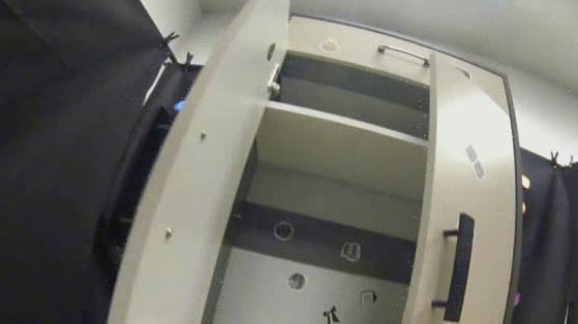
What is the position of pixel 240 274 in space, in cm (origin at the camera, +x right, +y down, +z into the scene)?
(-10.4, 26.3, 65.4)

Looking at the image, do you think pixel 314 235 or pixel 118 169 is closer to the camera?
pixel 314 235

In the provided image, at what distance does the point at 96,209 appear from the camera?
94.5cm

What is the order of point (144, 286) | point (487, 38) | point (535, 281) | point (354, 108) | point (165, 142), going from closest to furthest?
point (144, 286), point (165, 142), point (354, 108), point (535, 281), point (487, 38)

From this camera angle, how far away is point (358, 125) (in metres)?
0.551

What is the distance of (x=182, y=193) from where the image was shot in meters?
0.235

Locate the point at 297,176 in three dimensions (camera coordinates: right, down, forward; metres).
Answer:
(0.018, 0.038, 0.751)

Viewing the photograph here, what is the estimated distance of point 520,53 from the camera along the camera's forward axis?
213.5 cm

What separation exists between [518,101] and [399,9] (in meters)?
1.198

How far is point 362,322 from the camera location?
62.3 centimetres

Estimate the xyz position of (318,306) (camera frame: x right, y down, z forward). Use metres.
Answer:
(0.063, 0.340, 0.634)

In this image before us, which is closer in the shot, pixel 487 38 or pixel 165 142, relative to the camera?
pixel 165 142

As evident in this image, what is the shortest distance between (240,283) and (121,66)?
3.104 feet

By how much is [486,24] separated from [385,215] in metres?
2.327

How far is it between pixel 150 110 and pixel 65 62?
520mm

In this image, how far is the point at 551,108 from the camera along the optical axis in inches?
85.28

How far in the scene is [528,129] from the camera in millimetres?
2083

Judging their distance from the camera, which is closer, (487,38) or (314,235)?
(314,235)

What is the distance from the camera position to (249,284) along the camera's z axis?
647mm

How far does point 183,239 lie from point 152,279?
0.203 ft

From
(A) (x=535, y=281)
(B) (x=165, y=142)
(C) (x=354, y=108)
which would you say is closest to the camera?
(B) (x=165, y=142)

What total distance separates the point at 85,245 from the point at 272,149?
68.8cm

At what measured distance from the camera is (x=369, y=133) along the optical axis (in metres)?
0.558
